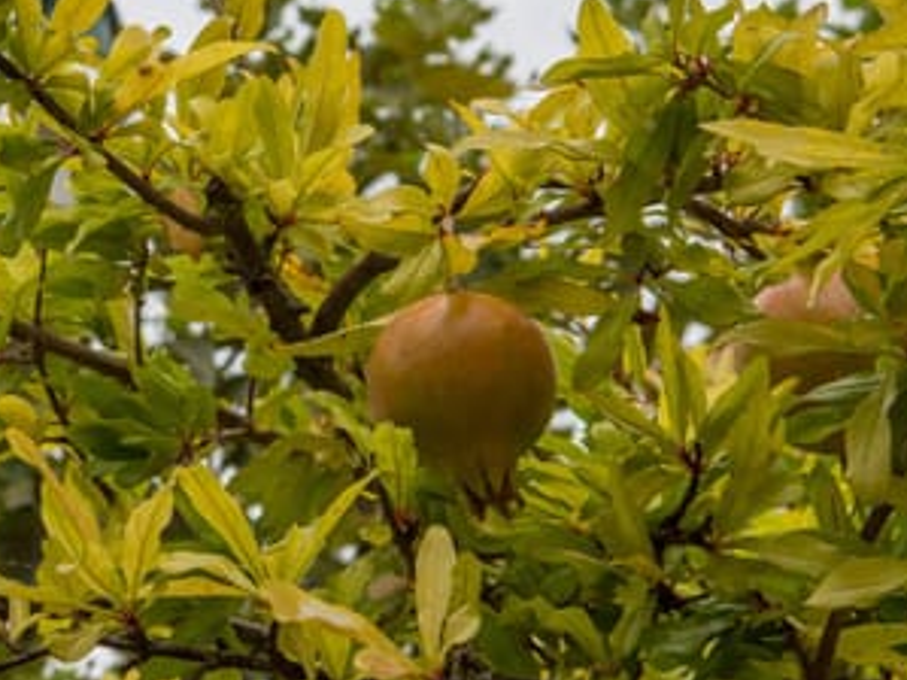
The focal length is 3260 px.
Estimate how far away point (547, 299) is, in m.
1.342
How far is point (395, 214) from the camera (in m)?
1.327
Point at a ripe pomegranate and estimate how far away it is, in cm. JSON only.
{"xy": [465, 387], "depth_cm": 125.7}
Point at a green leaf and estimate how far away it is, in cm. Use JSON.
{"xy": [814, 147], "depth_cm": 115.7}
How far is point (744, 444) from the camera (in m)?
1.241
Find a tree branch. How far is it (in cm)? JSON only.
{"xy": [116, 165], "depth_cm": 137.4}
